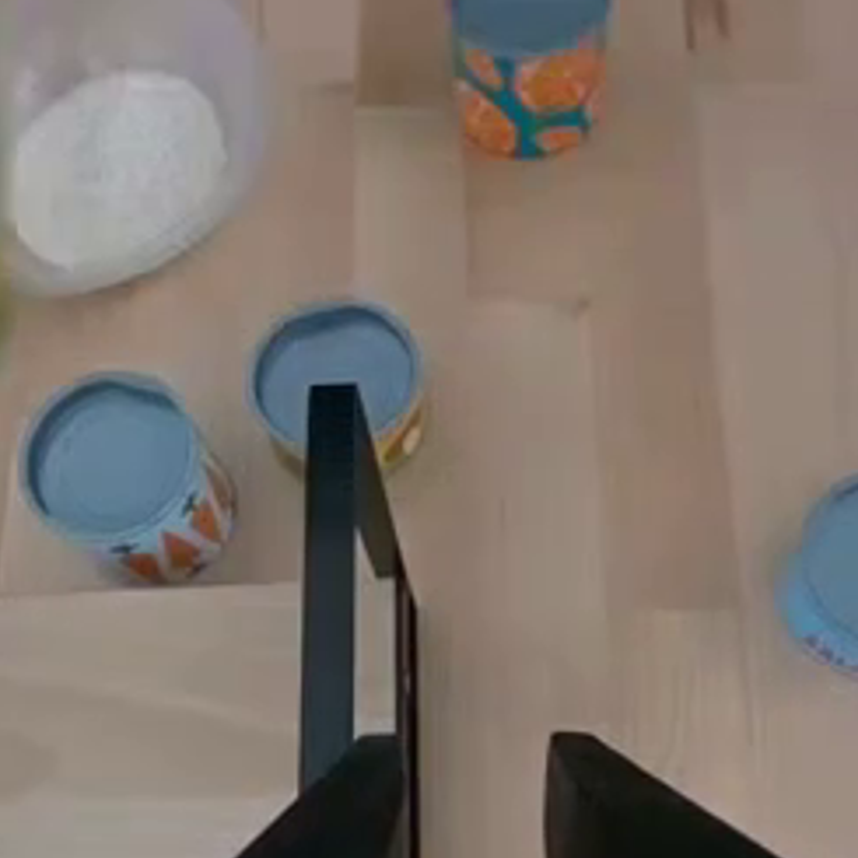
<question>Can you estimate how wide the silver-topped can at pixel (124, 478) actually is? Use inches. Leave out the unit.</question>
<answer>3.2</answer>
